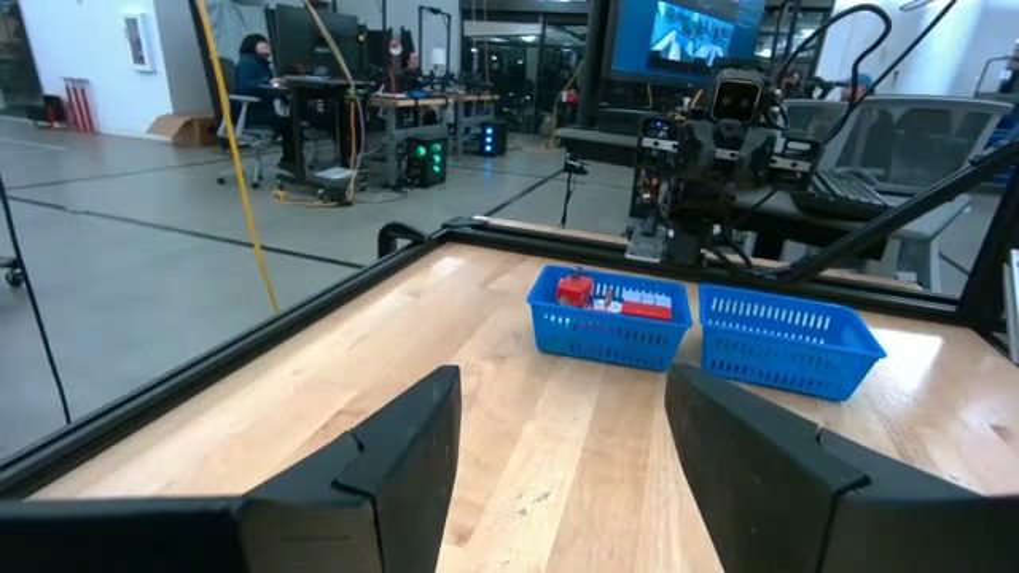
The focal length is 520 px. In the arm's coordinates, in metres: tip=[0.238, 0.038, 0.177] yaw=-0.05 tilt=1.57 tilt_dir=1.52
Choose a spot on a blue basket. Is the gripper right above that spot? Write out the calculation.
Blue basket: at (787, 343)
Going straight down, the gripper lands: below the image
Offset right in the image ≈ 0.227 m
Offset up in the image ≈ 0.295 m
Image right, in the arm's axes = (cos(yaw), sin(yaw)) = (cos(-0.05), sin(-0.05)) = (0.999, -0.050)
Image up, in the arm's axes = (-sin(yaw), cos(yaw)) = (0.050, 0.999)
Move = offset right * image right + offset up * image up = 0.227 * (0.999, -0.050) + 0.295 * (0.050, 0.999) = (0.242, 0.283) m
New position = tip + move = (0.238, 0.038) + (0.242, 0.283) = (0.480, 0.321) m
Length of the move = sqrt(0.242^2 + 0.283^2) = 0.372 m
Lined up (within 0.02 m)? 0.372 >= 0.02, so no
